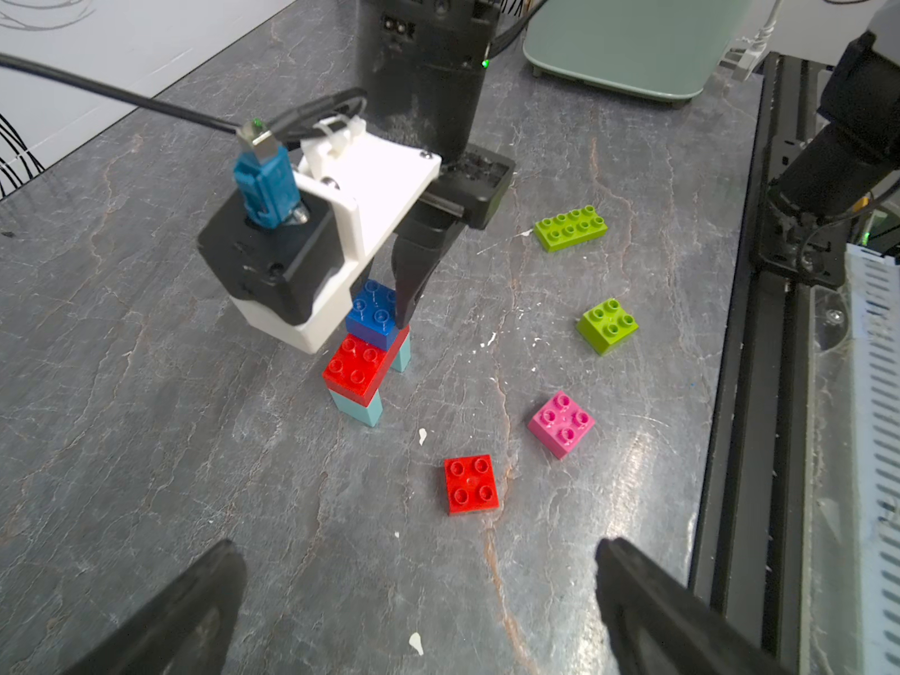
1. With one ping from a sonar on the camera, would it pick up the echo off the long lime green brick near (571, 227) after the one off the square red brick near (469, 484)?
yes
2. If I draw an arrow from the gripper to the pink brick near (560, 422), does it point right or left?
right
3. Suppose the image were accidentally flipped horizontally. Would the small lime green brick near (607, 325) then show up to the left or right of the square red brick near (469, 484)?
left
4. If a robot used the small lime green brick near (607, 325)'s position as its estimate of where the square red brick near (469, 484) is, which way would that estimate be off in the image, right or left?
right
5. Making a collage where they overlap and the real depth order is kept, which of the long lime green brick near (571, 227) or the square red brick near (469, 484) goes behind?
the long lime green brick
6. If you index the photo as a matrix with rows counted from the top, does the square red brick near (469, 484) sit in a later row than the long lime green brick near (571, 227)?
yes
